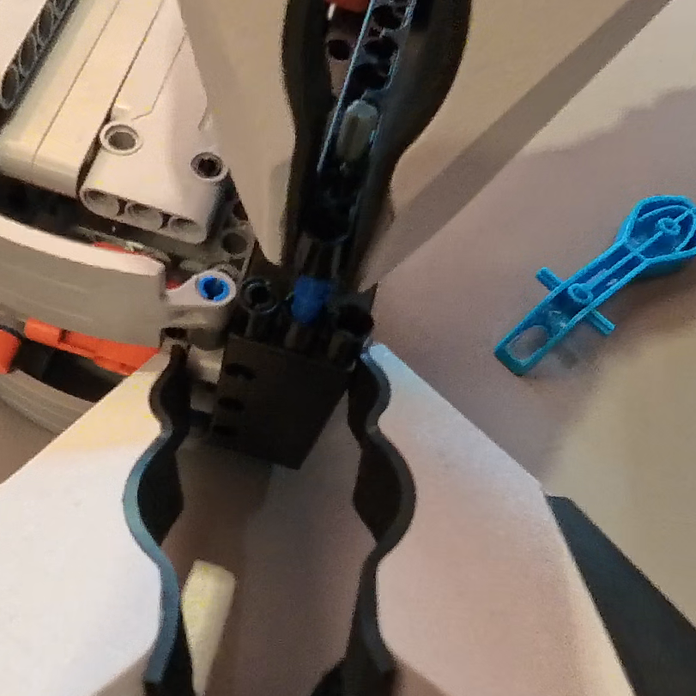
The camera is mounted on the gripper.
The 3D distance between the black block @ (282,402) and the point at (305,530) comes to 2.1 inches.
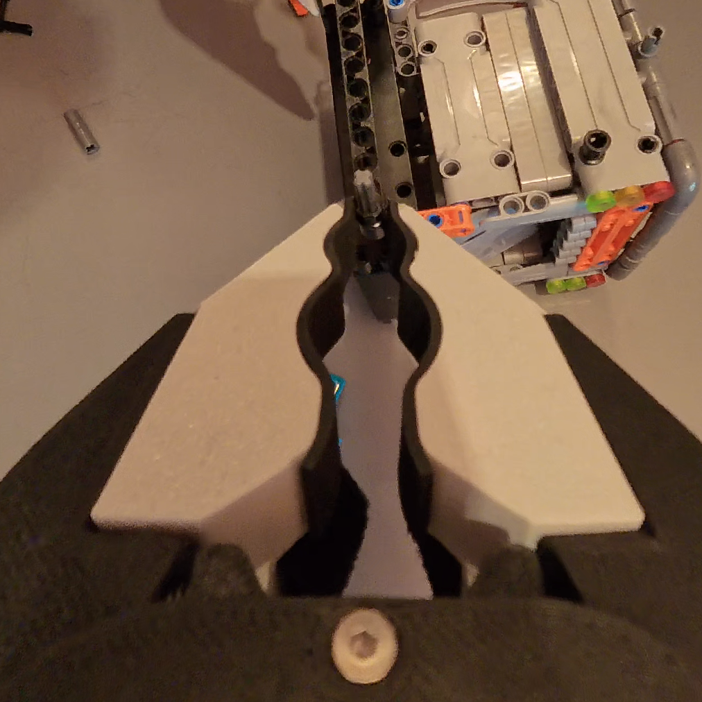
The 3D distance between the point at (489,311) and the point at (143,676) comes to 2.7 inches.
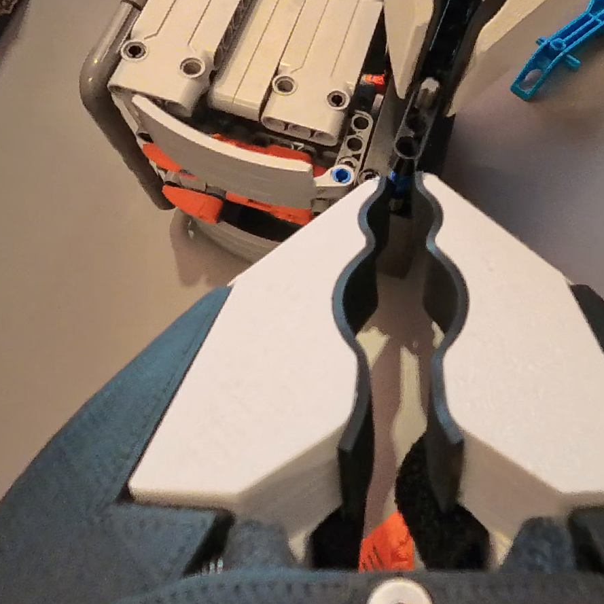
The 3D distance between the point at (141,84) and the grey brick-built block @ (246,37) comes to 1.4 inches.
